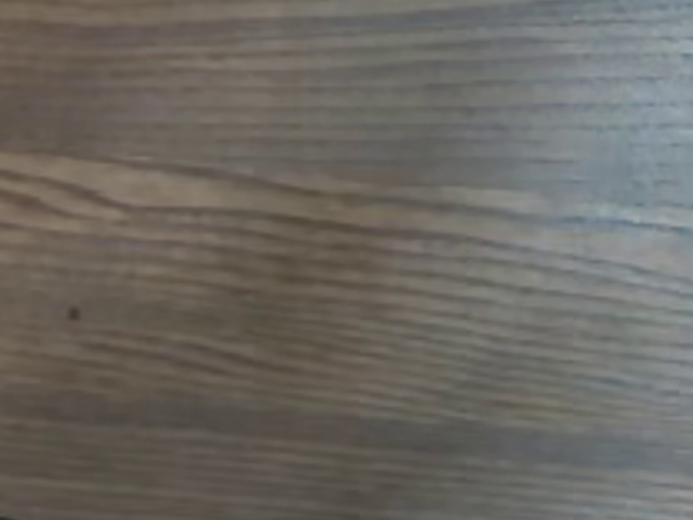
straight-line distance point (461, 461) to point (361, 115) (cm):
11.1
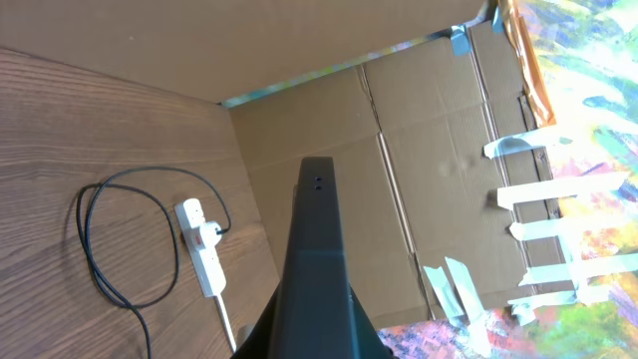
straight-line distance point (104, 93) to point (339, 327) (cm):
65.1
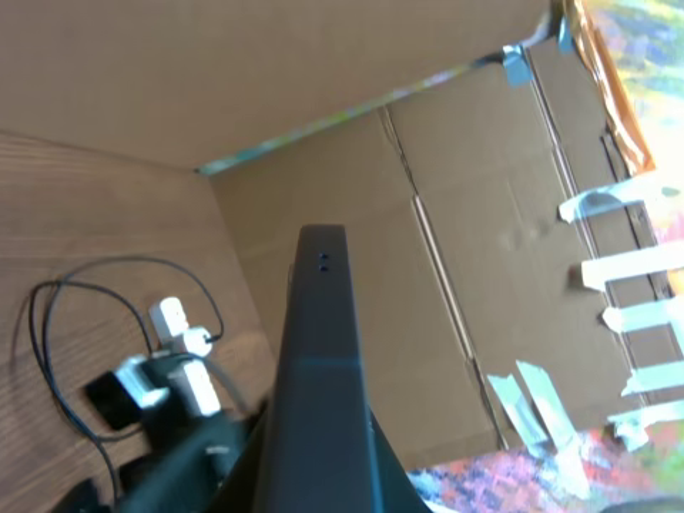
straight-line distance point (217, 251) to point (362, 234) (cm):
32.4
